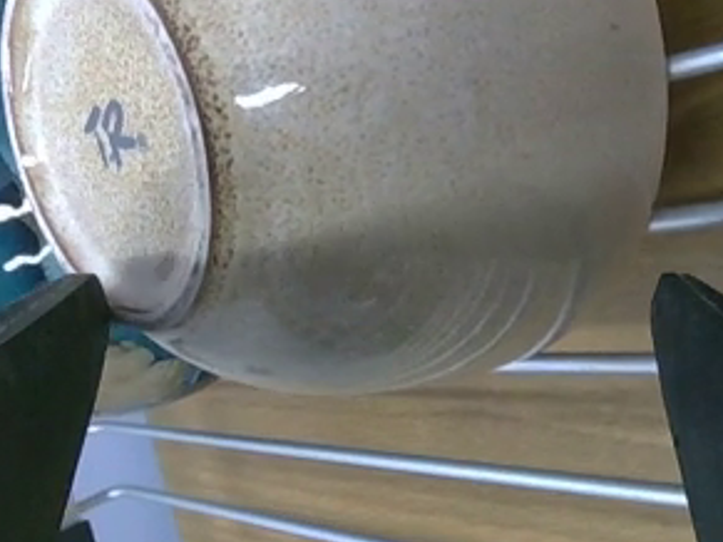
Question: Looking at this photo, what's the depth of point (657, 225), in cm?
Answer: 20.2

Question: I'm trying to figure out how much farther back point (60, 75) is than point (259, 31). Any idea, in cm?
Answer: 2.7

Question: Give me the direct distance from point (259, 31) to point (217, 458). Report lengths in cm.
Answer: 27.9

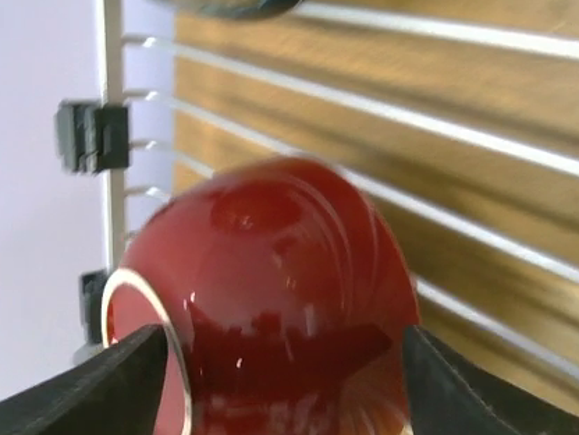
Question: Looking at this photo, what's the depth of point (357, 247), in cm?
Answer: 14.6

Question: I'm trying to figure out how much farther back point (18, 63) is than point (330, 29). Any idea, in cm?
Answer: 9.0

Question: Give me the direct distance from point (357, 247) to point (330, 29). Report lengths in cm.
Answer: 11.9

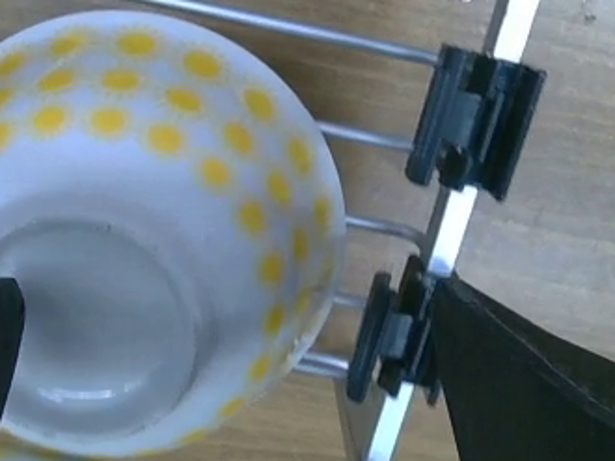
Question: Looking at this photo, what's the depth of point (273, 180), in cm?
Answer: 16.4

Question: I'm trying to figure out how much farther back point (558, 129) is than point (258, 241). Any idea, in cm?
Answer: 8.6

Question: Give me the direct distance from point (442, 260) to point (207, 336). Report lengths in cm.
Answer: 6.1

